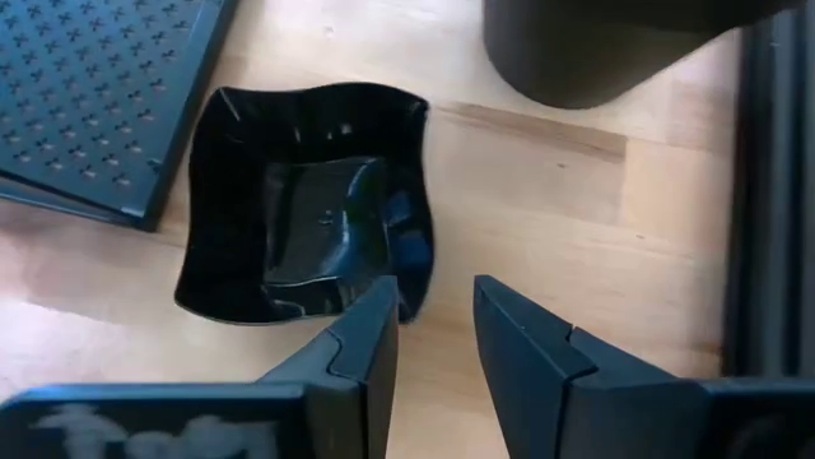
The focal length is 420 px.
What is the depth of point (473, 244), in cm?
17.7
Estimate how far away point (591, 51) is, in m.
0.137
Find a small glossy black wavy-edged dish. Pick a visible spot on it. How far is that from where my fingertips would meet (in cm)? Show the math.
Where the fingertips would meet: pixel (446, 298), depth ≈ 10.9 cm
Small glossy black wavy-edged dish: pixel (312, 223), depth ≈ 18.0 cm
Ahead = object depth − fingertip depth = 18.0 − 10.9 = 7.1 cm
Right of the fingertips ≈ -5.1 cm
Down from the fingertips ≈ -2.0 cm
Distance = √(ahead² + right² + down²) = √(7.1² + (-5.1)² + (-2.0)²) = 9.0 cm
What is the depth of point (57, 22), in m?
0.201
